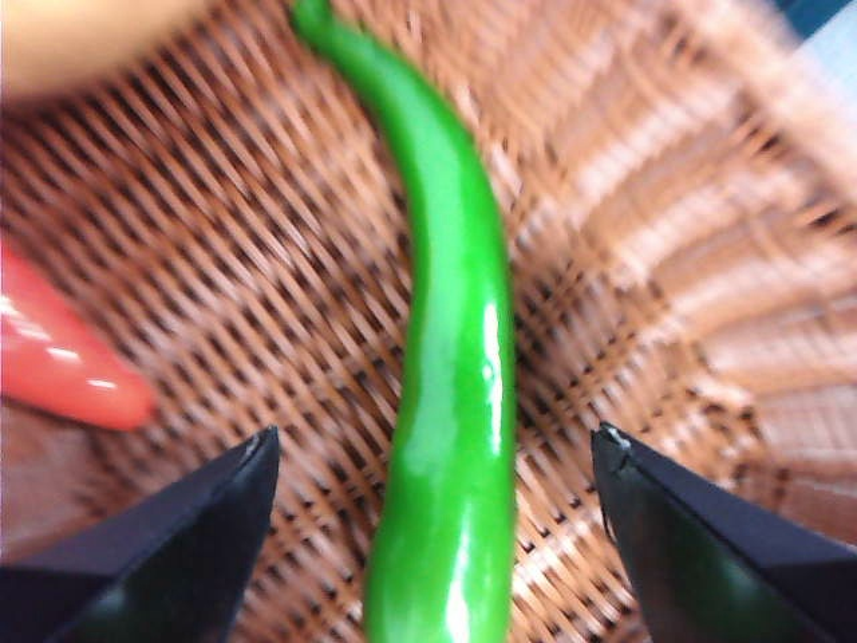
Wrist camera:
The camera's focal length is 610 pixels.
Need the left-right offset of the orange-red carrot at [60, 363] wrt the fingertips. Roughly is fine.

8 cm to the left.

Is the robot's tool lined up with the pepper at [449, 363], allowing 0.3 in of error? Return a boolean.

False

